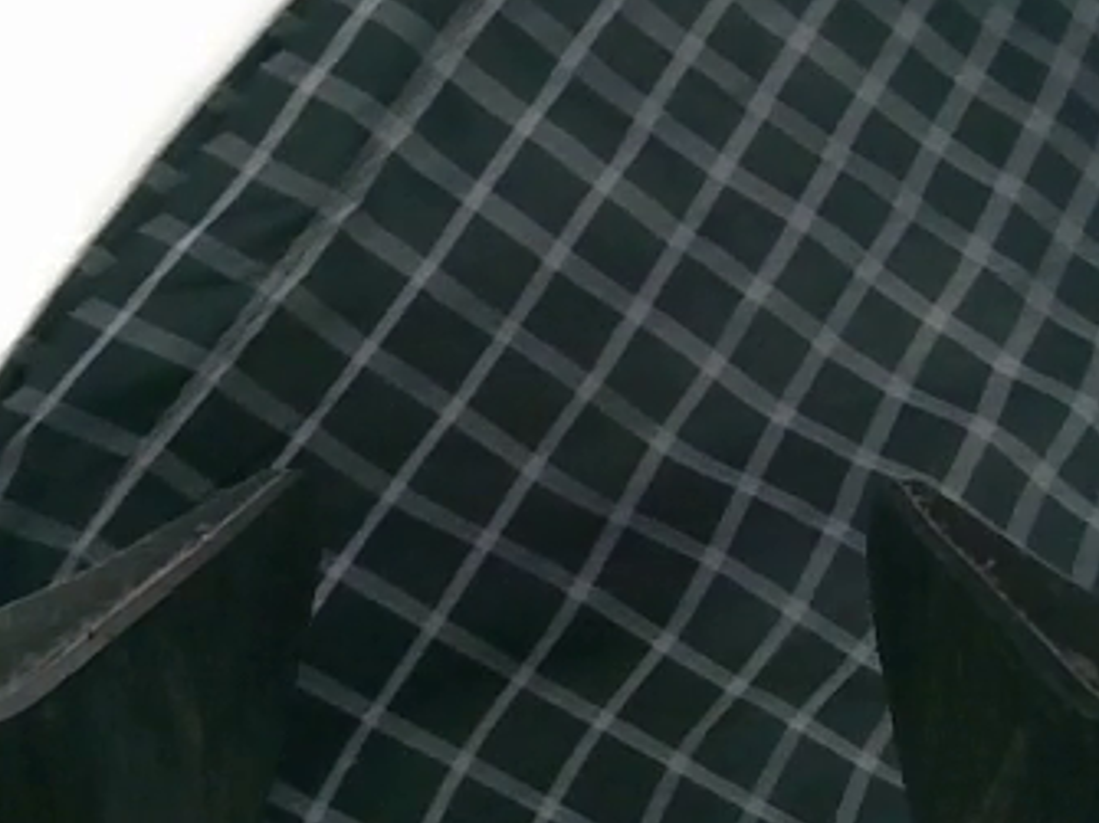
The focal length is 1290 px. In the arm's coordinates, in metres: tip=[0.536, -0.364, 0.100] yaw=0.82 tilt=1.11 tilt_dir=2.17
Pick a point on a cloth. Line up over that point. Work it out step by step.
Cloth: at (916, 208)
Going straight down, the gripper lands at: (447, 529)
Offset right in the picture ≈ 0.087 m
Offset up in the picture ≈ 0.062 m
Picture right, in the arm's axes = (cos(yaw), sin(yaw)) = (cos(0.82), sin(0.82)) = (0.682, 0.731)
Picture up, in the arm's axes = (-sin(yaw), cos(yaw)) = (-0.731, 0.682)
Move = offset right × picture right + offset up × picture up = 0.087 × (0.682, 0.731) + 0.062 × (-0.731, 0.682) = (0.014, 0.106) m
Goal = tip + move = (0.536, -0.364) + (0.014, 0.106) = (0.550, -0.258) m
Length of the move = √(0.014² + 0.106²) = 0.107 m
Lined up before moving (within 0.02 m)? 0.107 ≥ 0.02, so no
